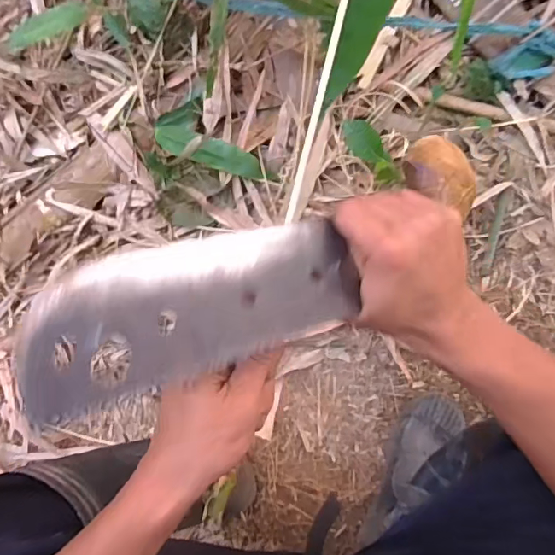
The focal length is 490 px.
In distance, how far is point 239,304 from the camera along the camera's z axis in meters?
0.28

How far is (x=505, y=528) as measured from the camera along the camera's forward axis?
435 millimetres

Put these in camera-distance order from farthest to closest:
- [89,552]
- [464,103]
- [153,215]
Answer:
[153,215]
[464,103]
[89,552]

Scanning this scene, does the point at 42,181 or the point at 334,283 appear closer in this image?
the point at 334,283

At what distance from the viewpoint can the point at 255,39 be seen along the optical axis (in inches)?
28.95

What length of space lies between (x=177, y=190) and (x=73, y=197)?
0.18m

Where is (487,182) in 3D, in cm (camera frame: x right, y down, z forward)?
(30.9, -14.0, 73.2)

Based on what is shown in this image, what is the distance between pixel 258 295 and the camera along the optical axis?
293 mm

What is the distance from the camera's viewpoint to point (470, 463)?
1.780 feet

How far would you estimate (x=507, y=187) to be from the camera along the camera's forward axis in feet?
2.40

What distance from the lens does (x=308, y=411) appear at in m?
0.76

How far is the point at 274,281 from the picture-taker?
30.1 cm

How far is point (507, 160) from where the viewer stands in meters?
0.73

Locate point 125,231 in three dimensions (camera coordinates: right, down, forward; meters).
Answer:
(-0.251, -0.075, 0.794)

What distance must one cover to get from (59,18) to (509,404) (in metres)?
0.76

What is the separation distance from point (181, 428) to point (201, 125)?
0.57m

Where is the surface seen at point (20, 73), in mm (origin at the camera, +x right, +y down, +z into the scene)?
(-429, -342, 794)

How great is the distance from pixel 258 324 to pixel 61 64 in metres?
0.76

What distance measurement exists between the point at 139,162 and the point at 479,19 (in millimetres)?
541

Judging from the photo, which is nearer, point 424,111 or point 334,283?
point 334,283

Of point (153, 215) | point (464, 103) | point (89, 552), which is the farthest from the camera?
point (153, 215)

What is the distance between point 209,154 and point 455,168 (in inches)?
16.26

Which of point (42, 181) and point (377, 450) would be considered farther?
point (42, 181)
